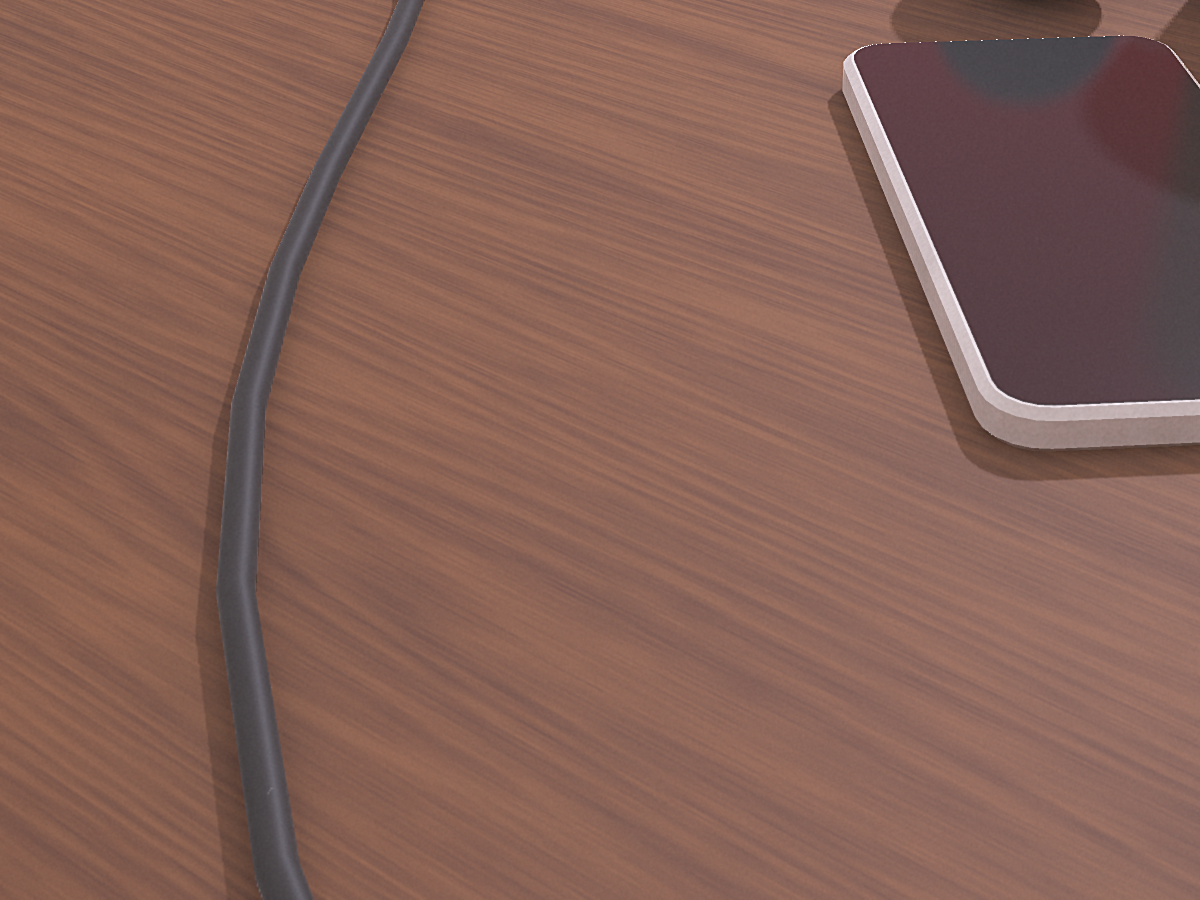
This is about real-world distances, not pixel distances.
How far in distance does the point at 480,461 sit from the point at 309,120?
13.0 cm

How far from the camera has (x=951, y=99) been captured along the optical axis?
407mm

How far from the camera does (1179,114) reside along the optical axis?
1.313 ft

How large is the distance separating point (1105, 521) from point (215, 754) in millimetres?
132

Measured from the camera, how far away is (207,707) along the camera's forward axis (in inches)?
10.61

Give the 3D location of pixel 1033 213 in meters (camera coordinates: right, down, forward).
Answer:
(0.076, -0.042, 0.366)

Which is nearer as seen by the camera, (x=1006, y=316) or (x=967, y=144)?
(x=1006, y=316)

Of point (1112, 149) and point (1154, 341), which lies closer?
point (1154, 341)

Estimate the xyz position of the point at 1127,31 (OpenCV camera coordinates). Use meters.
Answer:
(0.116, -0.092, 0.456)

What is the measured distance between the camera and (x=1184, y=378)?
0.320 metres

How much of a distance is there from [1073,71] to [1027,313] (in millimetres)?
101

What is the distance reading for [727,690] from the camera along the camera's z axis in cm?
27.2

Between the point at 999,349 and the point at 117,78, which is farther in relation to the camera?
the point at 117,78

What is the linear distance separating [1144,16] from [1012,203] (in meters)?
0.118

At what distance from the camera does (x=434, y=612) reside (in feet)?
0.937

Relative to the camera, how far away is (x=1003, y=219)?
0.364 m

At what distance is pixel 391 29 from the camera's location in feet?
1.460
